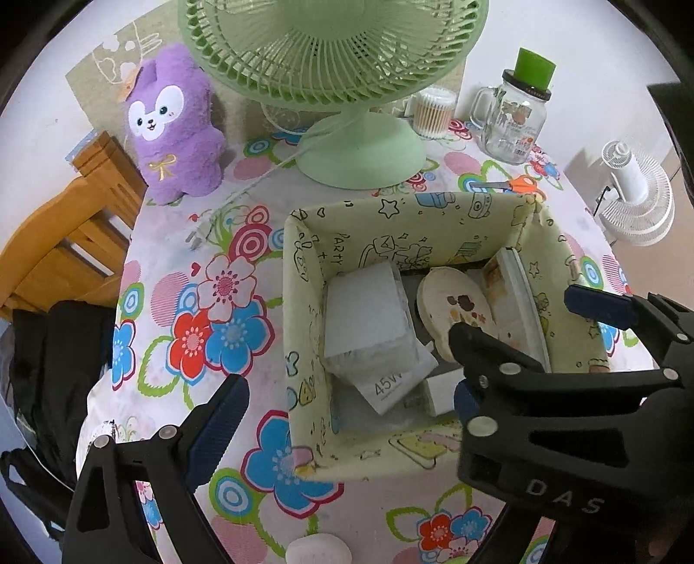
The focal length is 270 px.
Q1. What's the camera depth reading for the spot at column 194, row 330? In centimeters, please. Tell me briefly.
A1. Around 23 centimeters.

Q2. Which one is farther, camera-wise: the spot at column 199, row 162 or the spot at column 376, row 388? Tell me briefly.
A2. Probably the spot at column 199, row 162.

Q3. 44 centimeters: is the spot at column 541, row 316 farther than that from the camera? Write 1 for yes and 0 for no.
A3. 0

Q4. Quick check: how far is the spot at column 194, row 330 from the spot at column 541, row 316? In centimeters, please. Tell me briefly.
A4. Roughly 32 centimeters in a straight line.

